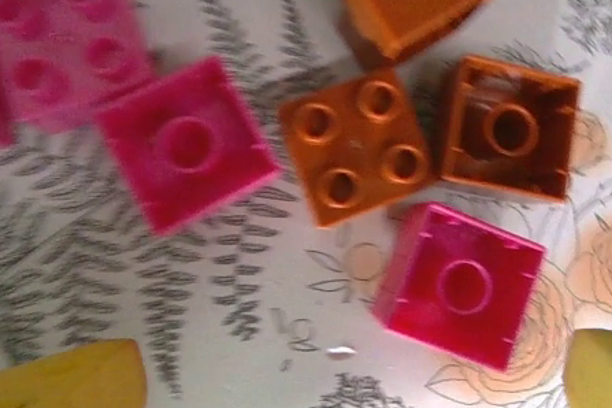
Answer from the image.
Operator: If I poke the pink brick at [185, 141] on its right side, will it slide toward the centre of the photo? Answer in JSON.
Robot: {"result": "no"}
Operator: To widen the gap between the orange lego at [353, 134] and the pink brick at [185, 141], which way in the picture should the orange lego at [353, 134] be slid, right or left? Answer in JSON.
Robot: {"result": "right"}
